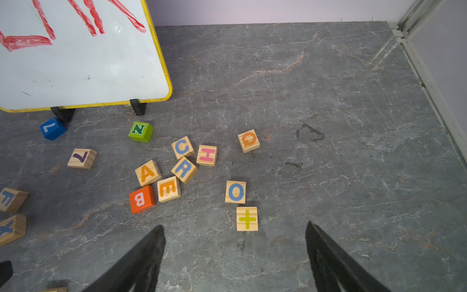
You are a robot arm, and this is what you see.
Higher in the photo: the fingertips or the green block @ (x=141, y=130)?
The green block @ (x=141, y=130) is higher in the photo.
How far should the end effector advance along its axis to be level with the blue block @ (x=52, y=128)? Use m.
About 0.217m.
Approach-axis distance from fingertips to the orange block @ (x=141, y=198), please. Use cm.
Roughly 12.3cm ahead of the tips.
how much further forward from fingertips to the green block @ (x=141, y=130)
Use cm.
Close to 20.4cm.
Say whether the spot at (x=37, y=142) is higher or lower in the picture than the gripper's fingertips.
The spot at (x=37, y=142) is higher in the picture.
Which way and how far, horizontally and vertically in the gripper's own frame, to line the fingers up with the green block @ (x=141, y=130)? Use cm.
It's 16.6cm to the left and 2.3cm down in the gripper's frame.
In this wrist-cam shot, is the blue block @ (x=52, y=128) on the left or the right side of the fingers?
It's left for the blue block @ (x=52, y=128).
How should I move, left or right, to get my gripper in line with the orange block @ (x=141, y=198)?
Going by the photo, left.
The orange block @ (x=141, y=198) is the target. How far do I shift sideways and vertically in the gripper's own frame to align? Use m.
It's 0.142m to the left and 0.093m down.
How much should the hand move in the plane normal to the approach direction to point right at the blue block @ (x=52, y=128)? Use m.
The in-plane displacement from the gripper axis to the blue block @ (x=52, y=128) amounts to 0.341m to the left and 0.025m down.
